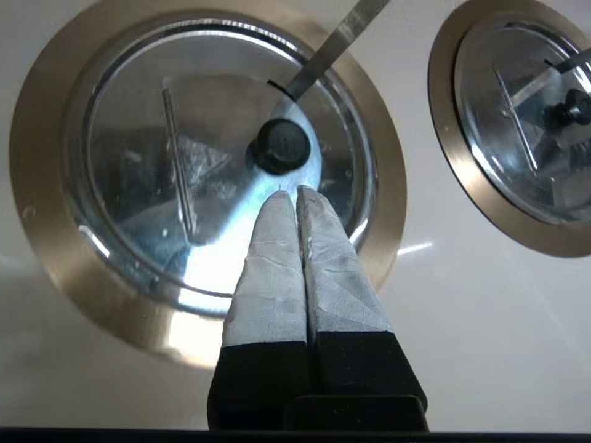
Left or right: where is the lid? right
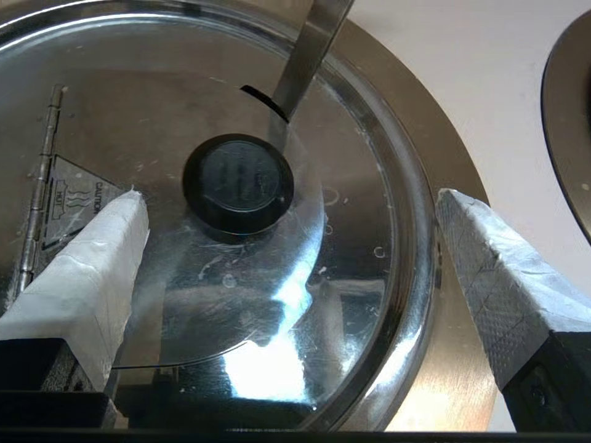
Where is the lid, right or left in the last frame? left
